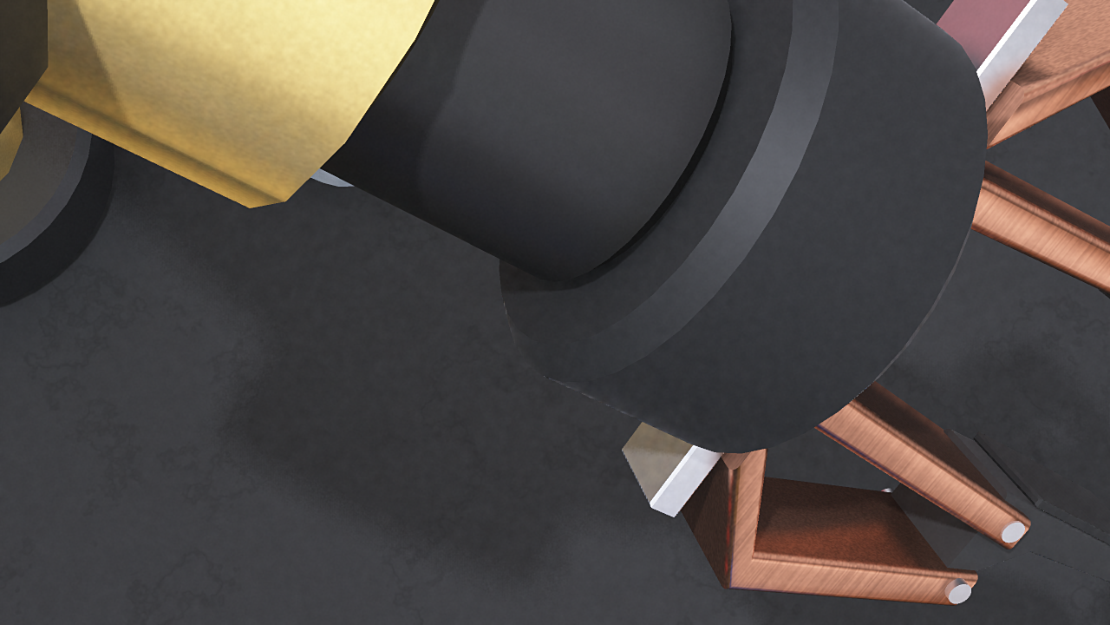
Question: From this vantage point, how far off is the surface at 513,402 (inches)?
Answer: 19.4

Question: farther from camera: the surface at 35,141 than the surface at 706,474? True or false?
Answer: true

Question: Is the surface at 487,9 less than 4.2 in from the camera? True or false?
Answer: false

Question: So how far away from us is the surface at 21,283 in this picture (inches)?
Answer: 19.7

Question: Work out how far the surface at 1002,64 is from the camera's viewpoint. In inches, please.
Answer: 7.9

Question: How much distance separates the camera from the surface at 725,439 (inches)?
Answer: 7.8

Question: What is the Euclidean distance between the surface at 725,439 and the surface at 706,474 (inches)?
Answer: 1.0

